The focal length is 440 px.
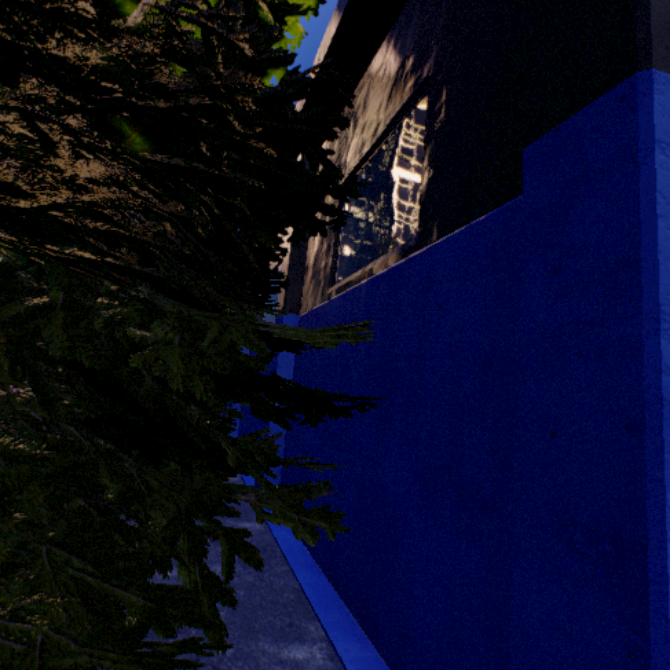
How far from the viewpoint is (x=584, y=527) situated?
265cm

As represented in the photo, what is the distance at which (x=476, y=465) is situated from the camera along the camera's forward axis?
14.3ft

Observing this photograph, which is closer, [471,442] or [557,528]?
[557,528]

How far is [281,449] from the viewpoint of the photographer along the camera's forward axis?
1169 centimetres

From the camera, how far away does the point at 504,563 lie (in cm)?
388

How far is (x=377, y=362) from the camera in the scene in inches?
268

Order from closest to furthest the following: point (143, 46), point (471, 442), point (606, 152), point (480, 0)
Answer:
point (143, 46)
point (606, 152)
point (471, 442)
point (480, 0)

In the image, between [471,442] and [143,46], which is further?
[471,442]

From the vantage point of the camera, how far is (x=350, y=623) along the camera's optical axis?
6232 millimetres

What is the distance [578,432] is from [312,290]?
8807 millimetres

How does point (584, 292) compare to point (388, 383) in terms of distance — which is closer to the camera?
point (584, 292)

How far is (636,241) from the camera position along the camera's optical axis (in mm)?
2539

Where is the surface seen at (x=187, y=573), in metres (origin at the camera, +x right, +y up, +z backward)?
(-1.07, -1.70, -3.19)

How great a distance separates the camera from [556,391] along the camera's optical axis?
115 inches

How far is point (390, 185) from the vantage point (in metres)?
7.62

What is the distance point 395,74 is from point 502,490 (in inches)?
278

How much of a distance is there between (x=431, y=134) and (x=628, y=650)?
225 inches

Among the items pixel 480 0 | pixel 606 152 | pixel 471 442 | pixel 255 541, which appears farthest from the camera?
pixel 255 541

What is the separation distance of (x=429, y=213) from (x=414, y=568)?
424 cm

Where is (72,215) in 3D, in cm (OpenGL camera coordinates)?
(-96, 44, -149)

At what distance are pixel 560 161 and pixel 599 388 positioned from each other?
5.14 ft

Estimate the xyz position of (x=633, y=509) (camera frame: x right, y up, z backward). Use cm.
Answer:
(147, -86, -240)

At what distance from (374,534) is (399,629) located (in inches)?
43.6
